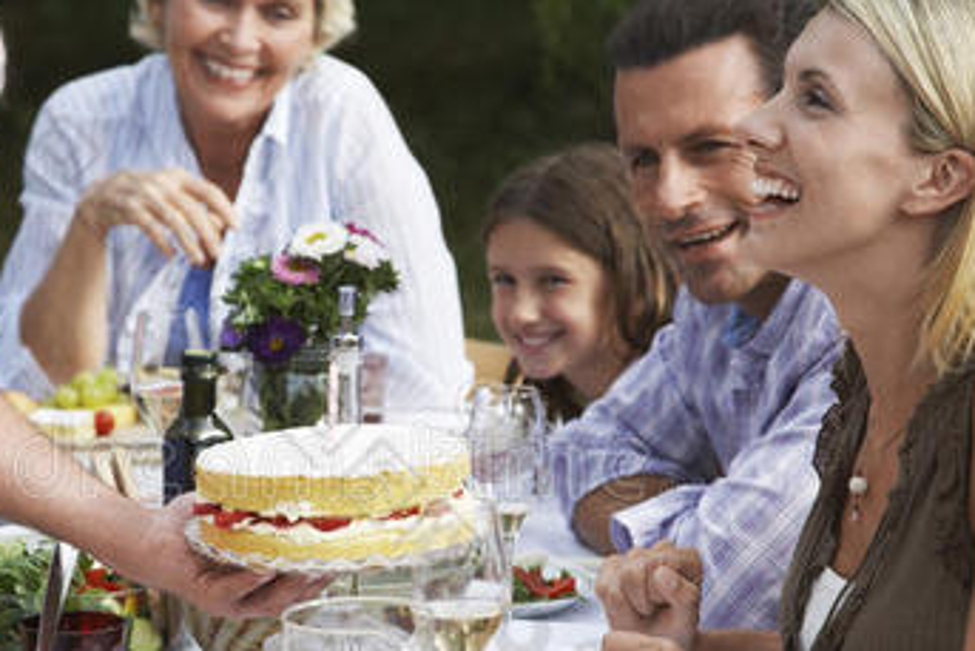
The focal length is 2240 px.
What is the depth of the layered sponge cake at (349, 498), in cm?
264.3
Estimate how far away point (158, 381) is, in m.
4.078
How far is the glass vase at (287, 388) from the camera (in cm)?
363.9
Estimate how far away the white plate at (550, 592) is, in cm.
322.9
